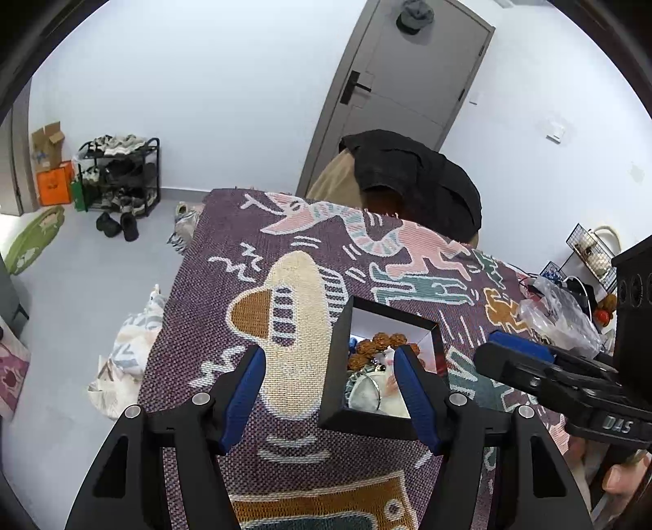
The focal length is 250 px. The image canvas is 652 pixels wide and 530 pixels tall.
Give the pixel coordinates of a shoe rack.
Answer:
(118, 171)

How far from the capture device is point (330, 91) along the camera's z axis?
118.7 cm

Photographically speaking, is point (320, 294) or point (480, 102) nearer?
point (320, 294)

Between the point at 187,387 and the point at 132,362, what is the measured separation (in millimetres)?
235

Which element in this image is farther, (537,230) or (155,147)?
(155,147)

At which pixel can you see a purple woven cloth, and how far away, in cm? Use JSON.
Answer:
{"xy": [228, 302], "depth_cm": 25.7}

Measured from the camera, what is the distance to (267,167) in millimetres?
1526

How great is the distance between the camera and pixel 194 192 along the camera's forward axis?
152.7 centimetres

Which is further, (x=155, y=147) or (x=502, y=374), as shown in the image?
(x=155, y=147)

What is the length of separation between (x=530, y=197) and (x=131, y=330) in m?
1.549

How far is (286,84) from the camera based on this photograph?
1.124 m

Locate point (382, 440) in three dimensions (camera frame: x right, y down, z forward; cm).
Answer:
(5.2, 14.9, 20.1)

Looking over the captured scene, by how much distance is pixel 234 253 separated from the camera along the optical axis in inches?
12.14

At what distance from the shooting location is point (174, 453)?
130mm

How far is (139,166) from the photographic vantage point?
1.121 metres

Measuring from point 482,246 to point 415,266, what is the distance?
102.7 cm

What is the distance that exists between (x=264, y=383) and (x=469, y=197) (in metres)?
0.753

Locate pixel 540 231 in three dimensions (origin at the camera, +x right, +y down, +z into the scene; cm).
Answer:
(96.4, -23.7, 81.9)

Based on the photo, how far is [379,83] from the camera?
1171 mm
